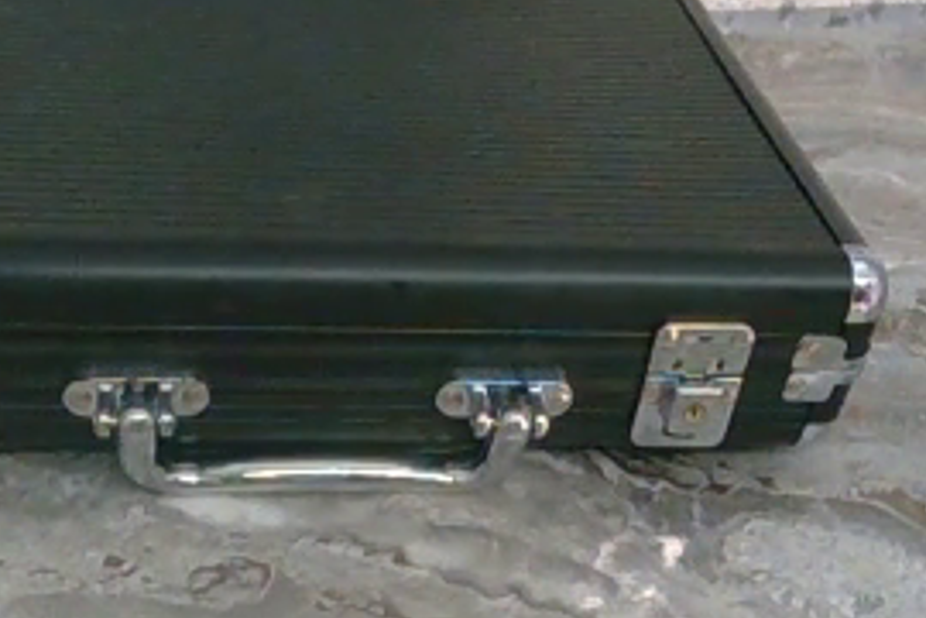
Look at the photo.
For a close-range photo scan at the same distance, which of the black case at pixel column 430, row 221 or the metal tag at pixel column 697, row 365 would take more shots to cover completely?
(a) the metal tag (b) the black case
(b) the black case
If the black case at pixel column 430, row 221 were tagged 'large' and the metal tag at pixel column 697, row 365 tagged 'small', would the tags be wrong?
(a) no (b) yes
(a) no
